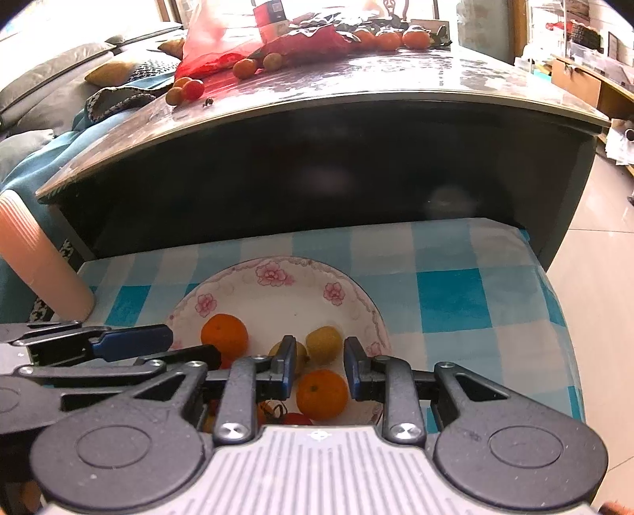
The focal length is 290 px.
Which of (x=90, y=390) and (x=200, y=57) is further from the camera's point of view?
(x=200, y=57)

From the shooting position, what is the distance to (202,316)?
9.15 inches

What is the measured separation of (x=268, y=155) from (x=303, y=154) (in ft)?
0.091

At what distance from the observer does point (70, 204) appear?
0.268 m

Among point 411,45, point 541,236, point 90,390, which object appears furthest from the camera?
point 411,45

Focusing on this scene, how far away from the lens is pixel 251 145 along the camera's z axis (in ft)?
0.696

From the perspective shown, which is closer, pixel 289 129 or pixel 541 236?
pixel 289 129

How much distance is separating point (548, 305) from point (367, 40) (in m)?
0.434

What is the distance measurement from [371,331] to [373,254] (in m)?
0.090

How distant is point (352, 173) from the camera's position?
0.750 ft

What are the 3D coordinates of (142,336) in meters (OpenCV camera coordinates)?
(-0.106, 0.036, 0.153)

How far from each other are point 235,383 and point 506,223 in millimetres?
281

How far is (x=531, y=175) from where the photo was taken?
20.0 cm

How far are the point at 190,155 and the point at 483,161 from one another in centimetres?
24.3

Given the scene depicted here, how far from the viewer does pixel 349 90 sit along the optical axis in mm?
171

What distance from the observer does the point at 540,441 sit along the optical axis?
43 mm

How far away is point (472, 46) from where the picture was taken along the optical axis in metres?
1.603

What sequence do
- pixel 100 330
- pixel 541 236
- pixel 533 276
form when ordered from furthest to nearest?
pixel 541 236, pixel 533 276, pixel 100 330

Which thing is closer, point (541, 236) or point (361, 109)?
point (361, 109)

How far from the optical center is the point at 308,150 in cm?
21.5

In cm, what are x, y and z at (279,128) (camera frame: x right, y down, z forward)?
(-2.9, -10.8, 19.8)

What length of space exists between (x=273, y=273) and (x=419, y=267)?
0.396ft

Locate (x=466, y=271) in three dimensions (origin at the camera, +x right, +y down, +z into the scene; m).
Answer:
(0.123, -0.004, 0.225)
